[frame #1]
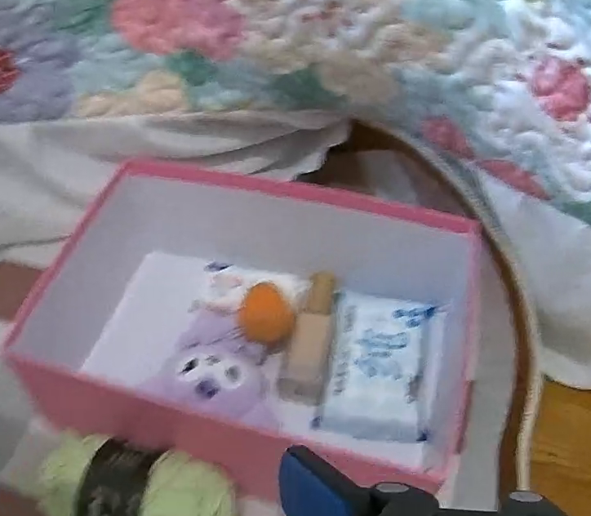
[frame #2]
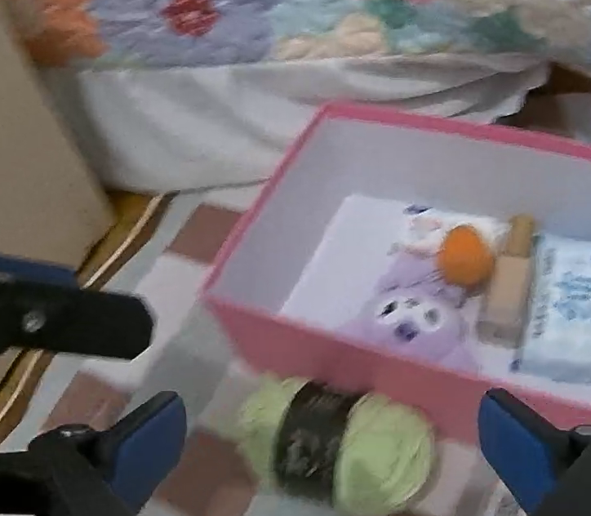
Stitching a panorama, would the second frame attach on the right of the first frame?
No.
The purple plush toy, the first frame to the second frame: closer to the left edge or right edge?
Right edge.
